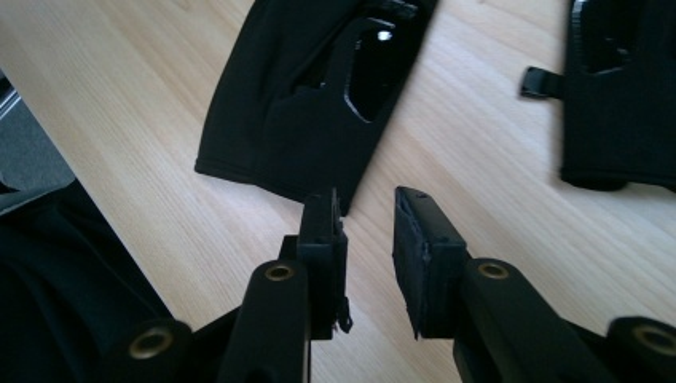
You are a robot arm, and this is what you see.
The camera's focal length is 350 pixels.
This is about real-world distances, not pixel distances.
Point (496, 332) lies at a distance from point (568, 171) of about 12.4 centimetres.
Point (593, 327) lies at a distance from point (412, 224) of about 12.4 centimetres.
Point (652, 96) lies at a distance from point (381, 120) of about 11.3 centimetres.
From where the picture was taken, point (593, 327) is about 14.8 centimetres away.
The difference in camera distance, point (381, 120) minus point (412, 224), is 8.5 centimetres.
Of point (496, 332) and point (643, 128), the one with the larger depth is point (643, 128).
The photo places point (568, 171) at a depth of 14.9 centimetres.
